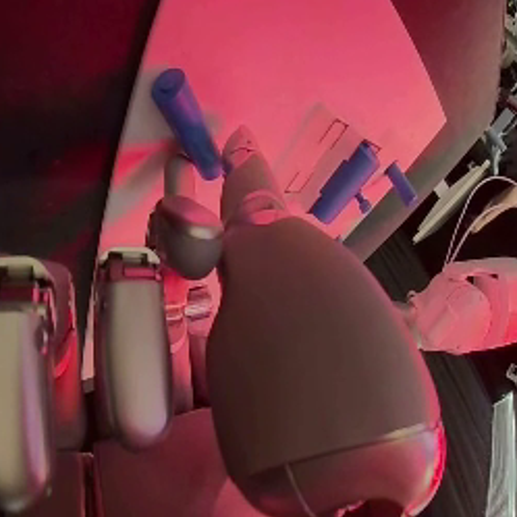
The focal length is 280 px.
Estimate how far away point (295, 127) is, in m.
0.166
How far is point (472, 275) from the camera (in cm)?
31.9
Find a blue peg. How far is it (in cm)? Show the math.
Location: (183, 119)
Edge pixels: (162, 74), (215, 180)
Size in the image = √((215 − 162)² + (180 − 74)²) = 119 px
True size ≈ 4.7 cm
Depth = focal length × true size ÷ size in the image = 280 × 4.7 ÷ 119 = 11.1 cm
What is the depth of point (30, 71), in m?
0.075
